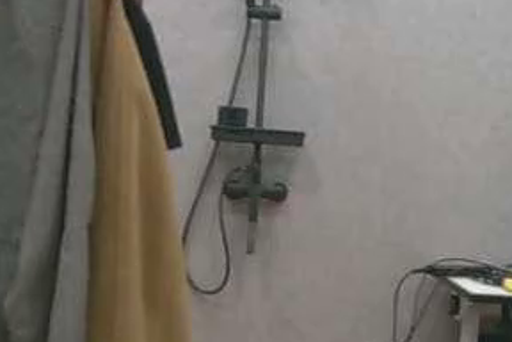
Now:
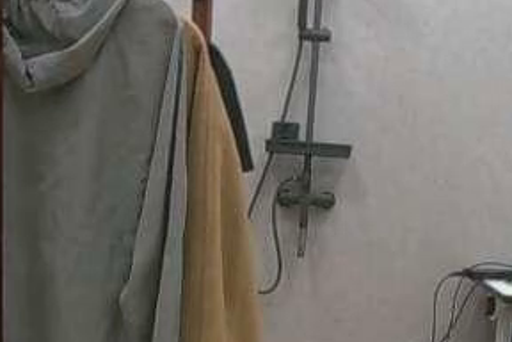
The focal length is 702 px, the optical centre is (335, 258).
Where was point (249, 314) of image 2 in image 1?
[177, 322]
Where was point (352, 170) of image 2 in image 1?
[306, 159]
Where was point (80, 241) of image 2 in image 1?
out of view
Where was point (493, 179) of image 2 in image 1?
[456, 169]
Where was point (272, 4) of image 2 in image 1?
out of view
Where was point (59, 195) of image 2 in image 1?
out of view
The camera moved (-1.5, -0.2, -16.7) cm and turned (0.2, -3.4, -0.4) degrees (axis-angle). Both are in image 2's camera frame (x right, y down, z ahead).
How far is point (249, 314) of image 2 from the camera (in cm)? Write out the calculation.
Same point in image 1: (177, 322)
Lens distortion: small
Without the rotation = (177, 322) rotated by (-0.2, 3.4, 0.4) degrees = (220, 323)
Parallax in x = 220 - 249 = -29 px
Pixels from centre = 220 - 335 = -115 px
Depth = (focal length × move right - pixels from centre × move ahead) / parallax = (702 × (-1.5) - (-115) × (-16.7)) / (-29) = (-1053 - 1920.5) / (-29) = -2973.5 / (-29) = 102.5 cm
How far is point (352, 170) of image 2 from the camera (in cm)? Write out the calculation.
Same point in image 1: (306, 159)
Lens distortion: small
Without the rotation = (306, 159) rotated by (-0.2, 3.4, 0.4) degrees = (348, 162)
Parallax in y = 162 - 170 = -8 px, too small to triangulate
Estimated depth ≈ 235.0 cm
